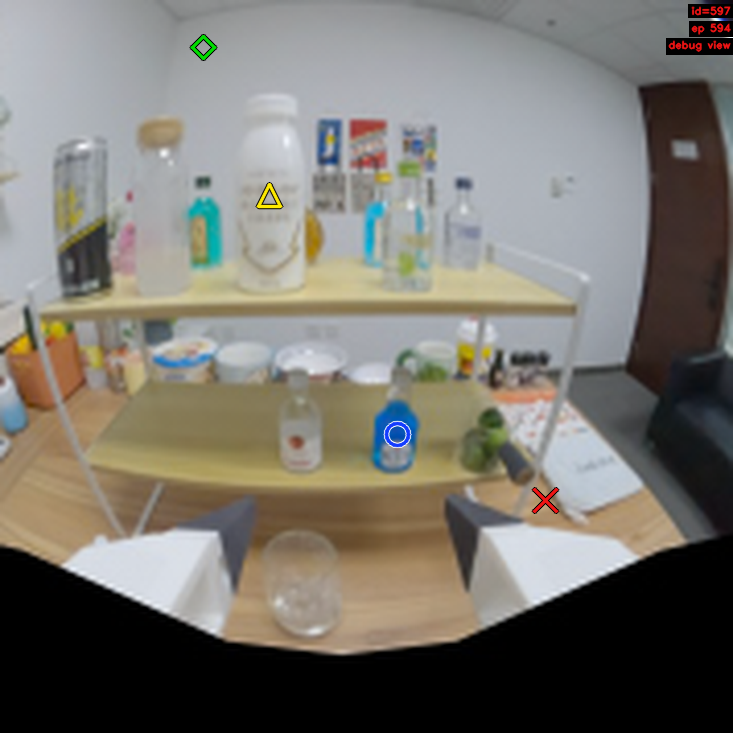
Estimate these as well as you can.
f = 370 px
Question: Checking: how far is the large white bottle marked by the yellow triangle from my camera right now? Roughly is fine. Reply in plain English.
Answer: 22 cm, roughly.

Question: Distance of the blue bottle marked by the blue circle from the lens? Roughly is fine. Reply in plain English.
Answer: It's roughly 31 cm from the lens.

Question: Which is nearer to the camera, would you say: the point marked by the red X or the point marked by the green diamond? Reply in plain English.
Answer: That's the point marked by the red X.

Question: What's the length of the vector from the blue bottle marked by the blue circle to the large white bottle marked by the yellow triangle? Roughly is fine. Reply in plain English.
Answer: approx 22 cm

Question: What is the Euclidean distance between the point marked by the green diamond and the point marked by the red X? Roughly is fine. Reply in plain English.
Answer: 259 cm

